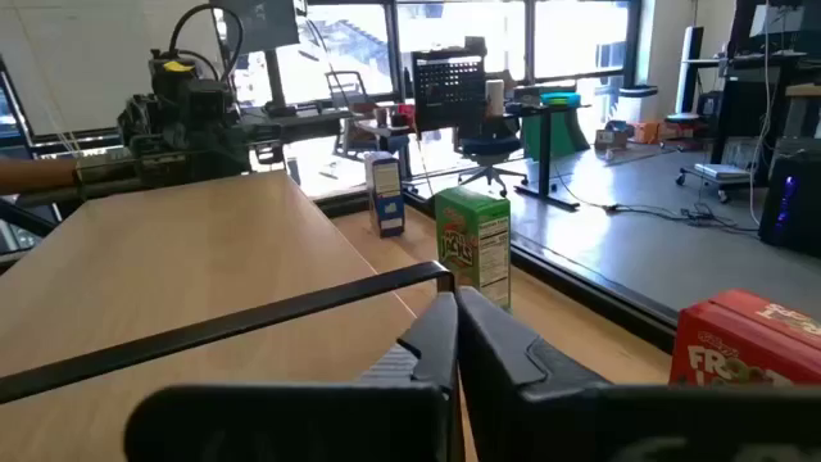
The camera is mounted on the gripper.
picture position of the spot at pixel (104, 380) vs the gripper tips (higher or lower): lower
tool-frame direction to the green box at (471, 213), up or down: down
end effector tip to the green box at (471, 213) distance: 11.2 in
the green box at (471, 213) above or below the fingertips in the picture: above
